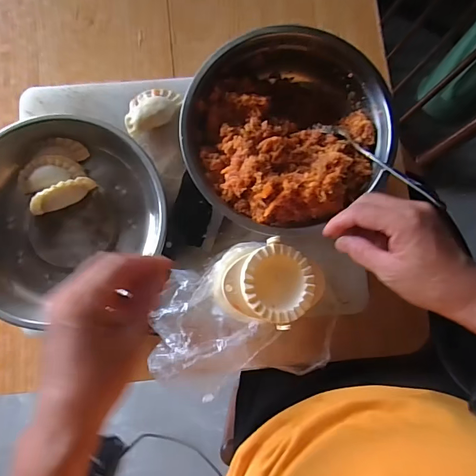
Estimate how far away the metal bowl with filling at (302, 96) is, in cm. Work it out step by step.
Edges: (178, 129), (396, 130)
True span ≈ 24.4 cm
Span in pixels = √((396 - 178)² + (130 - 129)²) = 218 px
Focal length ≈ 390 px
Depth = focal length · true span / span in pixels = 390 · 24.4 / 218 = 43.7 cm
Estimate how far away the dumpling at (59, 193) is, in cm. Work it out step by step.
Edges: (29, 209), (94, 181)
True span ≈ 8.1 cm
Span in pixels = √((94 - 29)² + (209 - 181)²) = 71 px
Depth = focal length · true span / span in pixels = 390 · 8.1 / 71 = 44.5 cm
